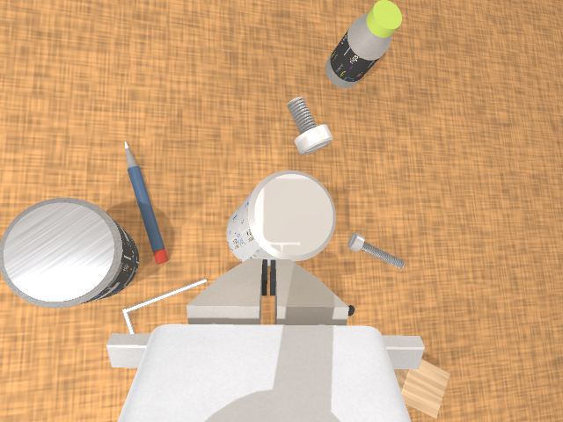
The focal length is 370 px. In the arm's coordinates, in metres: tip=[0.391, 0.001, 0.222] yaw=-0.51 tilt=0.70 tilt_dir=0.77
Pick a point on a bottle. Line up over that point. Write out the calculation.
Bottle: pixel (363, 44)
Where the gripper would land, going straight down: (219, 273)
Gap right in the image ≈ 0.123 m
Gap up in the image ≈ 0.221 m
Image right, in the arm's axes = (cos(yaw), sin(yaw)) = (cos(-0.51), sin(-0.51)) = (0.873, -0.488)
Image up, in the arm's axes = (-sin(yaw), cos(yaw)) = (0.488, 0.873)
Move = gap right · image right + gap up · image up = 0.123 · (0.873, -0.488) + 0.221 · (0.488, 0.873) = (0.215, 0.133) m
New position = tip + move = (0.391, 0.001) + (0.215, 0.133) = (0.606, 0.134) m
Distance to move = √(0.215² + 0.133²) = 0.253 m
Lined up to begin with (within 0.02 m)? 0.253 ≥ 0.02, so no
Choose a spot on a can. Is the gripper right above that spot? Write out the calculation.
Can: pixel (282, 219)
Where the gripper would land, going straight down: (219, 273)
Gap right in the image ≈ 0.029 m
Gap up in the image ≈ 0.036 m
Image right, in the arm's axes = (cos(yaw), sin(yaw)) = (cos(-0.51), sin(-0.51)) = (0.873, -0.488)
Image up, in the arm's axes = (-sin(yaw), cos(yaw)) = (0.488, 0.873)
Move = gap right · image right + gap up · image up = 0.029 · (0.873, -0.488) + 0.036 · (0.488, 0.873) = (0.043, 0.017) m
New position = tip + move = (0.391, 0.001) + (0.043, 0.017) = (0.434, 0.018) m
Distance to move = √(0.043² + 0.017²) = 0.046 m
Lined up (within 0.02 m)? 0.046 ≥ 0.02, so no
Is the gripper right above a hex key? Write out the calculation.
Hex key: pixel (155, 300)
Where the gripper would land, going straight down: (219, 273)
Gap right in the image ≈ -0.057 m
Gap up in the image ≈ -0.025 m
Image right, in the arm's axes = (cos(yaw), sin(yaw)) = (cos(-0.51), sin(-0.51)) = (0.873, -0.488)
Image up, in the arm's axes = (-sin(yaw), cos(yaw)) = (0.488, 0.873)
Move = gap right · image right + gap up · image up = -0.057 · (0.873, -0.488) + (-0.025) · (0.488, 0.873) = (-0.062, 0.006) m
New position = tip + move = (0.391, 0.001) + (-0.062, 0.006) = (0.329, 0.007) m
Distance to move = √((-0.062)² + 0.006²) = 0.062 m
Lined up (within 0.02 m)? 0.062 ≥ 0.02, so no
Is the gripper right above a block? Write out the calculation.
Block: pixel (423, 387)
Where the gripper would land, going straight down: (219, 273)
Gap right in the image ≈ 0.190 m
Gap up in the image ≈ -0.104 m
Image right, in the arm's axes = (cos(yaw), sin(yaw)) = (cos(-0.51), sin(-0.51)) = (0.873, -0.488)
Image up, in the arm's axes = (-sin(yaw), cos(yaw)) = (0.488, 0.873)
Move = gap right · image right + gap up · image up = 0.190 · (0.873, -0.488) + (-0.104) · (0.488, 0.873) = (0.115, -0.184) m
New position = tip + move = (0.391, 0.001) + (0.115, -0.184) = (0.506, -0.183) m
Distance to move = √(0.115² + (-0.184)²) = 0.217 m
Lined up (within 0.02 m)? 0.217 ≥ 0.02, so no
